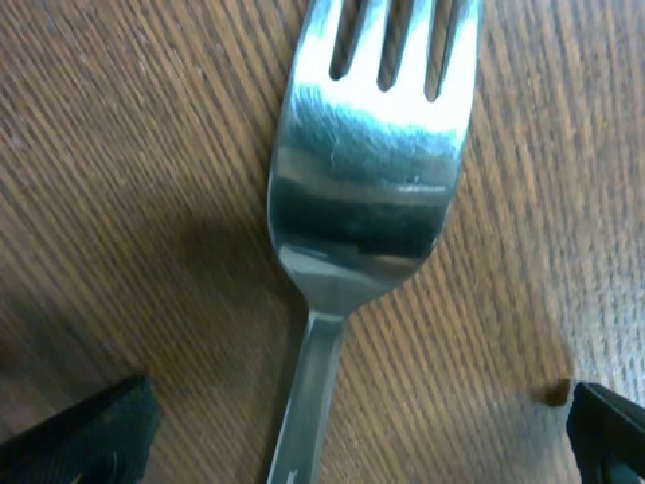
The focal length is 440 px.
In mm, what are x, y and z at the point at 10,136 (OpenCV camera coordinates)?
(-54, -18, 79)

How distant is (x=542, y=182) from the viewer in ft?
0.251

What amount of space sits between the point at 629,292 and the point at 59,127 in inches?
4.41

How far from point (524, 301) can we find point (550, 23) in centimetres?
5.2

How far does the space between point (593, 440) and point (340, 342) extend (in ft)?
0.176

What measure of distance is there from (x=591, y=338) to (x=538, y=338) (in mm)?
12

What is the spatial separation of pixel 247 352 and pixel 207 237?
0.027m

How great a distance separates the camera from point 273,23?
7.0 cm

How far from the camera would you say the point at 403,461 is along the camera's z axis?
4.13 inches

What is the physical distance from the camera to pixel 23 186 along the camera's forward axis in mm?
82

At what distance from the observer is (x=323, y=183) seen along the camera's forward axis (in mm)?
69

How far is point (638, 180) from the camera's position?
75 millimetres

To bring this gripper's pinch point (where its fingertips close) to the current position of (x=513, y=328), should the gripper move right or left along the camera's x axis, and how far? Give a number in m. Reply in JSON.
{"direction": "right", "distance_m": 0.033}

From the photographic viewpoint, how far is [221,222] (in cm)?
8.3

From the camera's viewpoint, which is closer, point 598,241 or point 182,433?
point 598,241

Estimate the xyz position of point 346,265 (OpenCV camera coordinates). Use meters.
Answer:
(0.004, 0.004, 0.073)

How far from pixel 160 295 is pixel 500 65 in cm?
7.6

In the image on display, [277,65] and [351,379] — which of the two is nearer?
[277,65]

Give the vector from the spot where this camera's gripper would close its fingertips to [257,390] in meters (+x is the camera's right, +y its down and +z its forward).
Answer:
(-0.022, -0.002, 0.004)

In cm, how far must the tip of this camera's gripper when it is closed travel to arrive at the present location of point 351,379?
0.5

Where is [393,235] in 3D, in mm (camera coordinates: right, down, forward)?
(12, -1, 70)

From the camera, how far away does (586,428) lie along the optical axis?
8.4 centimetres

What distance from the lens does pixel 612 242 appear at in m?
0.080

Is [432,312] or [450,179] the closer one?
[450,179]
